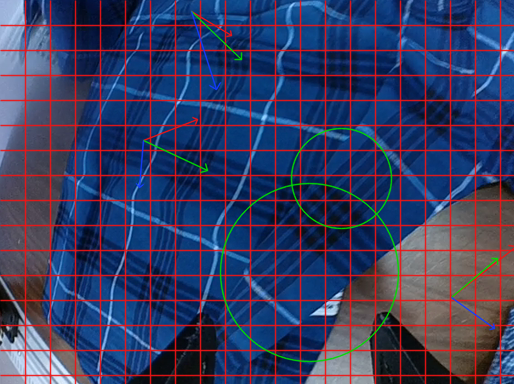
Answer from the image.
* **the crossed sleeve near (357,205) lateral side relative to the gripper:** Right.
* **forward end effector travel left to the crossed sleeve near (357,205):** 4 inches.
